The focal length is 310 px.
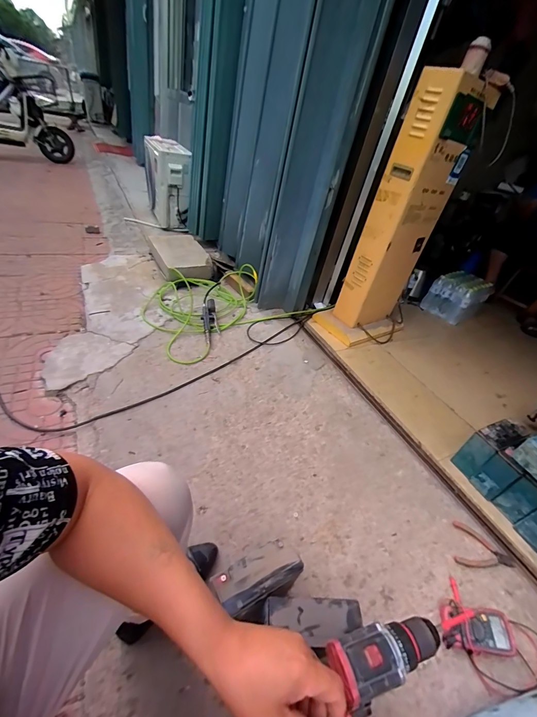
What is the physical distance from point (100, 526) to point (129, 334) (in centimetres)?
122.6

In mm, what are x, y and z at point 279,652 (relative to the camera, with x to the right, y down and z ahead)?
(10, 272, 288)

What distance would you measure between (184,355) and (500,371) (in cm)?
161.2

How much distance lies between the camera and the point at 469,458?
99.7 centimetres

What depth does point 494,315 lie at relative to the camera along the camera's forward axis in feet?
7.49

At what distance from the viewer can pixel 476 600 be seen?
0.76 meters

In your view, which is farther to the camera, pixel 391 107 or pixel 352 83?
pixel 391 107

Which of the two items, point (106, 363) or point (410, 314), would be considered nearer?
point (106, 363)

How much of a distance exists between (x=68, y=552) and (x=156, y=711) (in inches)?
21.15

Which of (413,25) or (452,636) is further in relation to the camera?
(413,25)

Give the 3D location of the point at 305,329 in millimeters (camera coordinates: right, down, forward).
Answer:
(182, -144, 1535)

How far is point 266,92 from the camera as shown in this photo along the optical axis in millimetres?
1492

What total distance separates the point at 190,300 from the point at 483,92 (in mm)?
1445

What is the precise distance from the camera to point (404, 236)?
1.30 metres

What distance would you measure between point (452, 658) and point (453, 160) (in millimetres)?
1537

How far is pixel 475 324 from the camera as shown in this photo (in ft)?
6.70

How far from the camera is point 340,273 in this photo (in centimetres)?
165.5

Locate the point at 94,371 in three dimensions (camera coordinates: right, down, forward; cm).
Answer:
(-67.6, 5.1, 120.6)

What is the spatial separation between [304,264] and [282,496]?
1.03m

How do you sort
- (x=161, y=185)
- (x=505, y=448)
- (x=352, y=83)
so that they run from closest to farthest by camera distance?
(x=505, y=448)
(x=352, y=83)
(x=161, y=185)

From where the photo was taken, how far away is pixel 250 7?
1.54 metres

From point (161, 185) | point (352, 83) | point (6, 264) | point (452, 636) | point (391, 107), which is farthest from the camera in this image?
point (161, 185)

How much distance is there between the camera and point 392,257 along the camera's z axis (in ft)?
4.42
